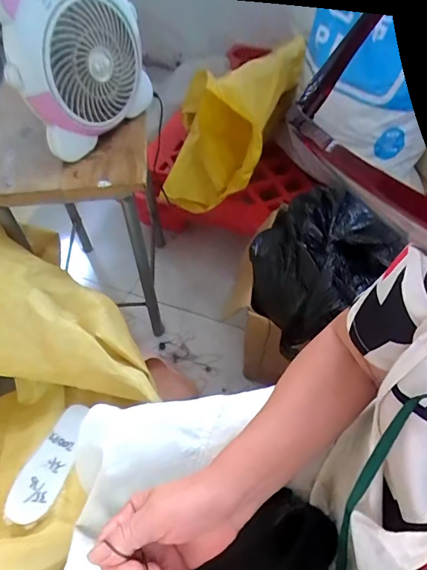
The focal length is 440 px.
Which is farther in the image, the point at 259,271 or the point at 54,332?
the point at 259,271

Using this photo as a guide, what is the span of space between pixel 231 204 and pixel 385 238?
2.065 feet

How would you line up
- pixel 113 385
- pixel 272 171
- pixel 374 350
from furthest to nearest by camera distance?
1. pixel 272 171
2. pixel 113 385
3. pixel 374 350

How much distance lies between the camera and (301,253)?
0.795m

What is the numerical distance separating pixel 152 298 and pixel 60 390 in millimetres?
312

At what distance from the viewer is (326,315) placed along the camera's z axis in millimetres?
728

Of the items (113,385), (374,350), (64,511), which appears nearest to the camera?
(374,350)

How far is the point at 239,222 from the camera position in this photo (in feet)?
4.637

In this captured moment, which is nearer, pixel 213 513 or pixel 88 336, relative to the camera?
pixel 213 513

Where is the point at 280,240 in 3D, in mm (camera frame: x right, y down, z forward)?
(128, -85, 841)

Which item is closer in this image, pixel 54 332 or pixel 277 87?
pixel 54 332

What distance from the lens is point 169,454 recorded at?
1.600 feet

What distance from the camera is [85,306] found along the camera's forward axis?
767mm

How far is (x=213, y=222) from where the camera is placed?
136.5cm

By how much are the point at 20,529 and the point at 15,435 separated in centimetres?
16.3

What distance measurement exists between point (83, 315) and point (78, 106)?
0.345 m

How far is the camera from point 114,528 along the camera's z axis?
0.338 metres

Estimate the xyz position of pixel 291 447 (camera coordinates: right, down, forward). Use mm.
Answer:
(69, 143, 386)

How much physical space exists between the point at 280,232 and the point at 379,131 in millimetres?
424

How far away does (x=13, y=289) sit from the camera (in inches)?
28.19

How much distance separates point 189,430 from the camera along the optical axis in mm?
499

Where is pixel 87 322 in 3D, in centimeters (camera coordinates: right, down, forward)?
(-21.8, 6.5, 75.8)

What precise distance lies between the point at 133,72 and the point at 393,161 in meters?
0.676
